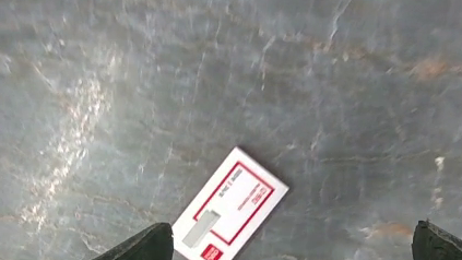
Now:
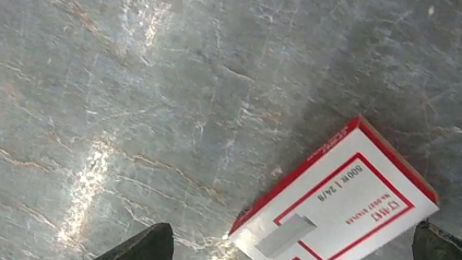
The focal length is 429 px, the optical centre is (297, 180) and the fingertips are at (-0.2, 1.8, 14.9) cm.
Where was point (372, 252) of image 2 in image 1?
[257, 232]
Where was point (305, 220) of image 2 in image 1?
[212, 212]
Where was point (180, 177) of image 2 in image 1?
[127, 207]
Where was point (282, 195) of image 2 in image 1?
[196, 199]
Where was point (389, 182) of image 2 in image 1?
[258, 177]
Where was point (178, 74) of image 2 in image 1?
[128, 136]
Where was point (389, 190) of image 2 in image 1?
[259, 181]
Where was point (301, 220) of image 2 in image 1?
[210, 213]
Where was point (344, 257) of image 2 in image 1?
[240, 236]
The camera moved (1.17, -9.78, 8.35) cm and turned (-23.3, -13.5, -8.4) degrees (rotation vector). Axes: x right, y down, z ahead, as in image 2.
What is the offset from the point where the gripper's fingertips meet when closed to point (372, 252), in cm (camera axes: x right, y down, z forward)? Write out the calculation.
Same point in image 1: (257, 232)
Lens distortion: small
Without the rotation = (257, 232) rotated by (23.3, 13.5, 8.4) degrees = (366, 54)
Shift in y = 54 − 252 = -198 px
Pixels from centre = 54 − 180 = -126 px
Depth = (focal length × move down − pixels from centre × move ahead) / shift = (429 × (-9.78) − (-126) × 8.35) / (-198) = (-4195.62 − (-1052.1)) / (-198) = -3143.52 / (-198) = 15.9 cm
Right of the camera = (x − centre x) × depth / focal length = (372 − 297) × 15.9 / 429 = 2.8 cm
Down from the camera = (y − centre y) × depth / focal length = (252 − 180) × 15.9 / 429 = 2.7 cm
Offset = (right, down, depth) − fingertips = (2.8, 2.7, 15.9) − (-0.2, 1.8, 14.9) = (3.0, 0.9, 1.0) cm
Would closing now pinch that exact spot? maybe
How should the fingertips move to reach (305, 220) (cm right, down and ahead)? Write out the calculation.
Same point in image 1: (212, 212)
Lens distortion: small
Without the rotation = (212, 212) rotated by (23.3, 13.5, 8.4) degrees = (323, 27)
Shift in y = 27 − 220 = -193 px
Pixels from centre = 27 − 180 = -153 px
Depth = (focal length × move down − pixels from centre × move ahead) / shift = (429 × (-9.78) − (-153) × 8.35) / (-193) = (-4195.62 − (-1277.55)) / (-193) = -2918.07 / (-193) = 15.1 cm
Right of the camera = (x − centre x) × depth / focal length = (305 − 297) × 15.1 / 429 = 0.3 cm
Down from the camera = (y − centre y) × depth / focal length = (220 − 180) × 15.1 / 429 = 1.4 cm
Offset = (right, down, depth) − fingertips = (0.3, 1.4, 15.1) − (-0.2, 1.8, 14.9) = (0.5, -0.4, 0.2) cm
Would closing now pinch that exact spot? yes
